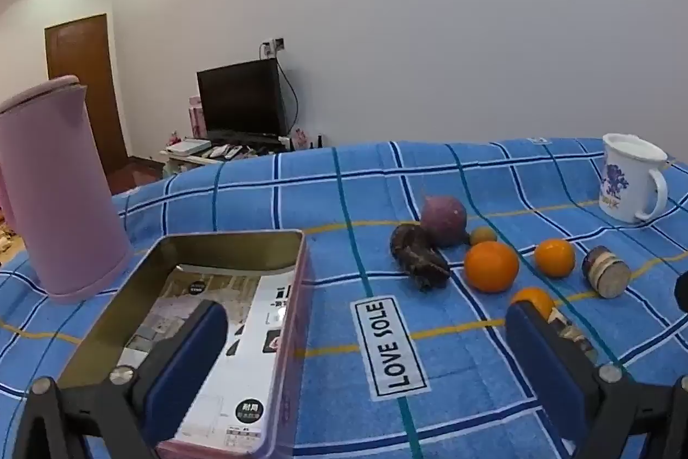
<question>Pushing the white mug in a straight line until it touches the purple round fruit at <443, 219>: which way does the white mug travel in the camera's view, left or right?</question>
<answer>left</answer>
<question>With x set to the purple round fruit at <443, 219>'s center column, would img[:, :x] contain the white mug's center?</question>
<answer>no</answer>
